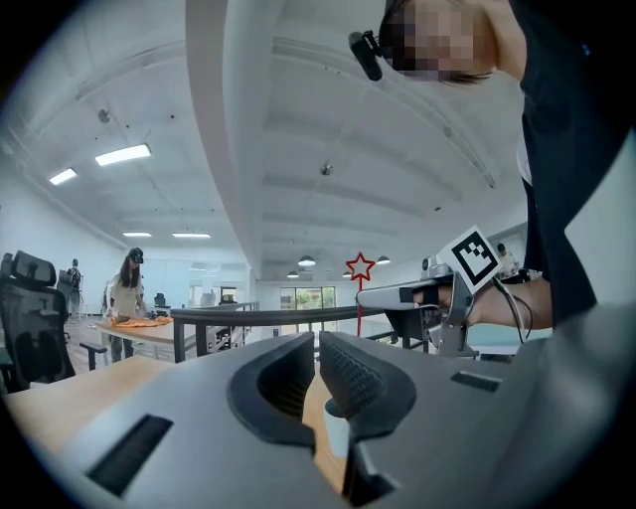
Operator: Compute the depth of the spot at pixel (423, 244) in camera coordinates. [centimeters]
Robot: It's roughly 506.3 centimeters from the lens.
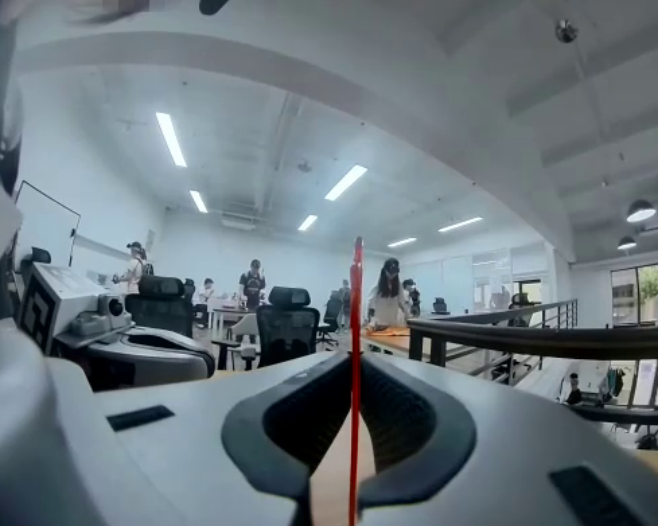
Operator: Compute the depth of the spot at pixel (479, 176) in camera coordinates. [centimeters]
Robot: It's roughly 141.4 centimeters from the lens.
